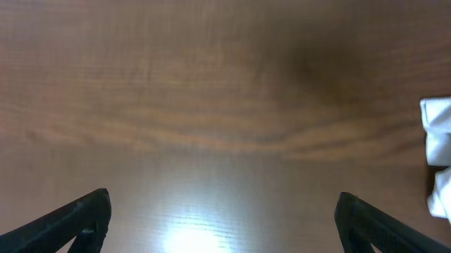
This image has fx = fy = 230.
How far must you still advance to be level with the cloth seen at x=435, y=106 in meters?

0.143 m

how far is the cloth seen at x=435, y=106 off the gripper centerline, left or right in meters?

right 0.211 m

